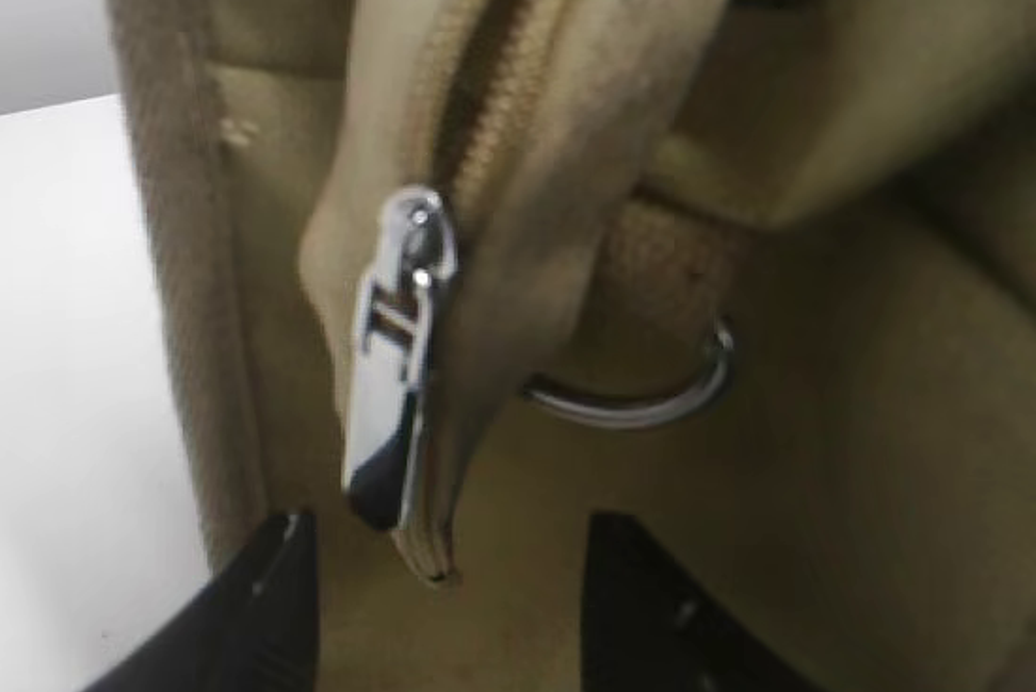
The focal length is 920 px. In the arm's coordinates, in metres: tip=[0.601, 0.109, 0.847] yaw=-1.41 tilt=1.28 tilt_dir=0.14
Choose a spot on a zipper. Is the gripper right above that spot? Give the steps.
Zipper: pixel (485, 53)
Where the gripper would land: (450, 577)
Gap right in the image ≈ -0.004 m
Gap up in the image ≈ -0.004 m
Image right, in the arm's axes = (cos(yaw), sin(yaw)) = (cos(-1.41), sin(-1.41)) = (0.160, -0.987)
Image up, in the arm's axes = (-sin(yaw), cos(yaw)) = (0.987, 0.160)
Move = gap right × image right + gap up × image up = -0.004 × (0.160, -0.987) + (-0.004) × (0.987, 0.160) = (-0.005, 0.003) m
Goal = tip + move = (0.601, 0.109) + (-0.005, 0.003) = (0.596, 0.112) m
Distance to move = √((-0.005)² + 0.003²) = 0.006 m
Lined up (within 0.02 m)? 0.006 < 0.02, so yes
